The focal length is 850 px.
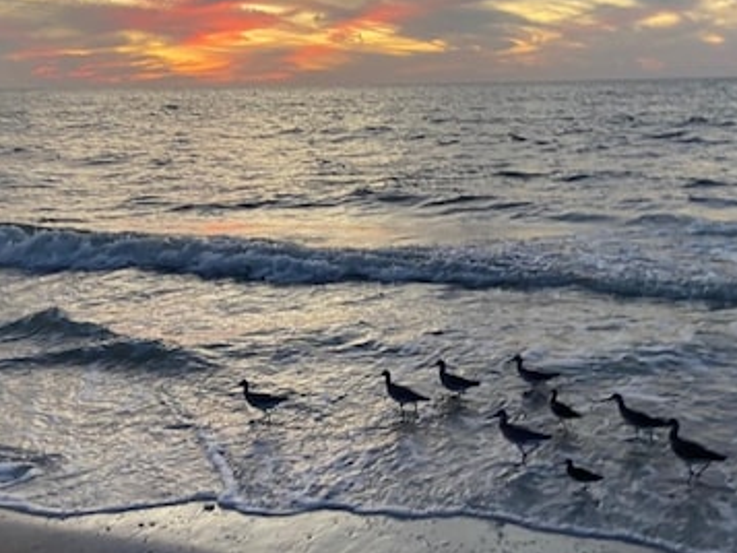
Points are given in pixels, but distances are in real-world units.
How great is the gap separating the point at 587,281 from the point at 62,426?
9.07m

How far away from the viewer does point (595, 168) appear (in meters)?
31.7

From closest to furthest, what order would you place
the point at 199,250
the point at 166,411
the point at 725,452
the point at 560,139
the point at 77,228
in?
1. the point at 725,452
2. the point at 166,411
3. the point at 199,250
4. the point at 77,228
5. the point at 560,139

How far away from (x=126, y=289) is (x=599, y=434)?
10.4 metres

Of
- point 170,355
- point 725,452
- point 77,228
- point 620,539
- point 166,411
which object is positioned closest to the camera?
point 620,539

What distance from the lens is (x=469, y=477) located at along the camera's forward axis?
7423mm

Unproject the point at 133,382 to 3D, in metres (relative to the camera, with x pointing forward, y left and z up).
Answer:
(10.44, 2.83, -1.27)

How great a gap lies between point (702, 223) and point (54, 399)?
15.0 metres

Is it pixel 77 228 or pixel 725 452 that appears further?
pixel 77 228

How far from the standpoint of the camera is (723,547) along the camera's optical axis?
6096mm

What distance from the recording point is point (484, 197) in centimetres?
2618

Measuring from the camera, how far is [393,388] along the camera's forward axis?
887 cm

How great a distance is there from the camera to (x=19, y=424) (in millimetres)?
9201

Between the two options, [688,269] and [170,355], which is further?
[688,269]

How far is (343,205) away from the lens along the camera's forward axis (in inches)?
1016

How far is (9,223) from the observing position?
21637 millimetres

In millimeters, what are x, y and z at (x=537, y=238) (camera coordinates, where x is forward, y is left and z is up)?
(18983, -3813, 868)

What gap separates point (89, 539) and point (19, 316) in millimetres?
8168

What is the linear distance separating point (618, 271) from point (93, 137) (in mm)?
50809

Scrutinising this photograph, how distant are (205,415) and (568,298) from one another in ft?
22.7

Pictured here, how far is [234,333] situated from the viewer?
12.8 m

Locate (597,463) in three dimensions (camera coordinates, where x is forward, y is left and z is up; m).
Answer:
(7.59, -2.04, -1.65)

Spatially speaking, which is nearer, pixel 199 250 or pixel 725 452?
pixel 725 452
